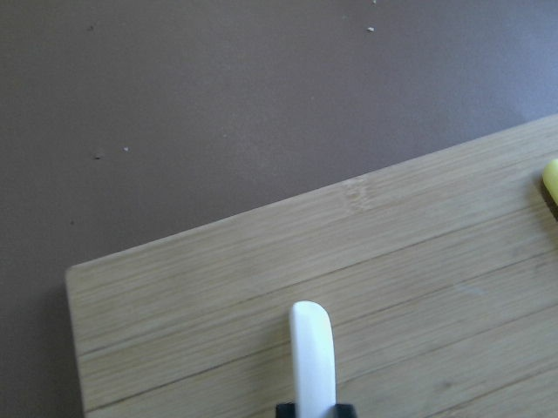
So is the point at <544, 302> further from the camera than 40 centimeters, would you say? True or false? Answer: False.
